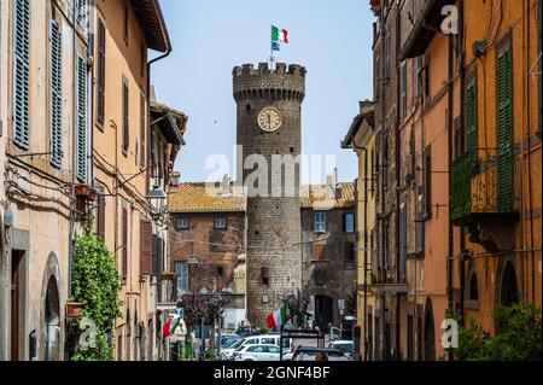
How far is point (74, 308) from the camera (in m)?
18.80
